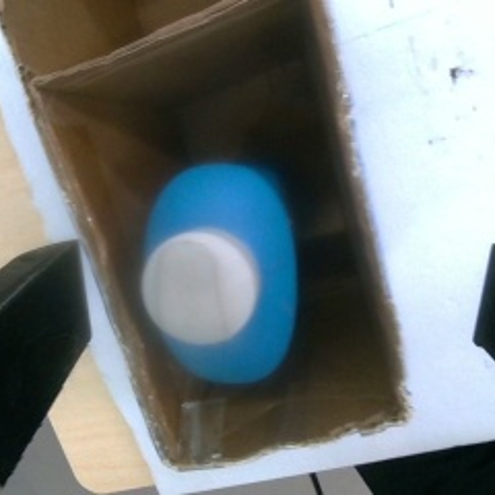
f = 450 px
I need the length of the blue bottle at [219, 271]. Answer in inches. 3.0 inches
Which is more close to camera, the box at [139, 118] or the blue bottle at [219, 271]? The blue bottle
